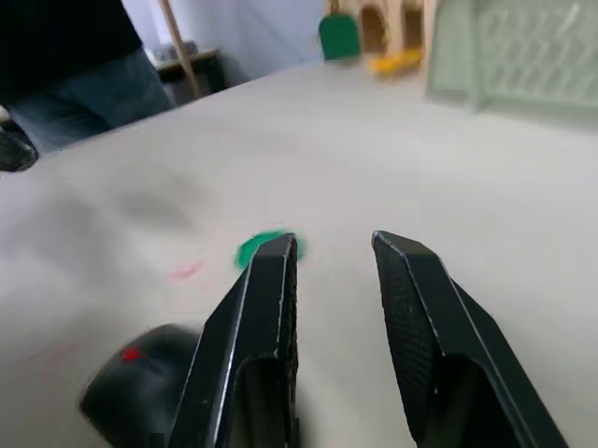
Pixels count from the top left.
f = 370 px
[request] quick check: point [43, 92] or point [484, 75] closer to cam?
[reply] Point [484, 75].
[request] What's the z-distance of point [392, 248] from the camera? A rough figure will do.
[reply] Approx. 8 centimeters.
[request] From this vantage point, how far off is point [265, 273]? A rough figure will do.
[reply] Approx. 7 centimeters.
